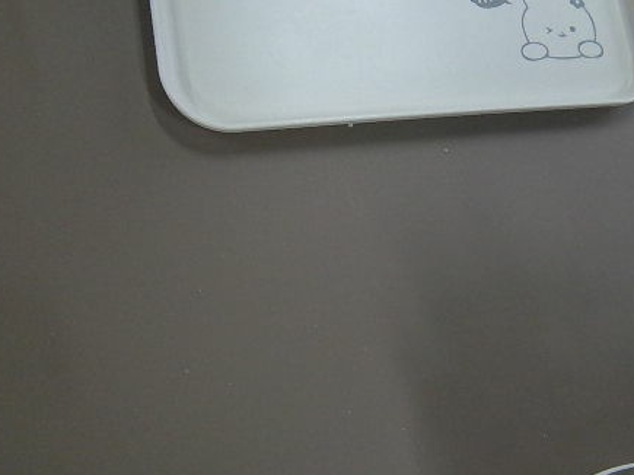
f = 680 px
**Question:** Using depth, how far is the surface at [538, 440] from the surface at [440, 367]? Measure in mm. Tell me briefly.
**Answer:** 69 mm or so.

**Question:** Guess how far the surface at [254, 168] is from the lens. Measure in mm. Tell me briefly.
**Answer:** Roughly 357 mm.

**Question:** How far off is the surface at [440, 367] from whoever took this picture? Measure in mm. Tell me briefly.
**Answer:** Maybe 360 mm.

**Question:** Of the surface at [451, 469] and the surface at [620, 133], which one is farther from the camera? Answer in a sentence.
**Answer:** The surface at [620, 133], it's more distant.

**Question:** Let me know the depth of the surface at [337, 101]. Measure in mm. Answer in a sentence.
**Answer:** It's 374 mm away.

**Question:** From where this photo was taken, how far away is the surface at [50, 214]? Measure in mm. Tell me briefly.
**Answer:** About 329 mm.

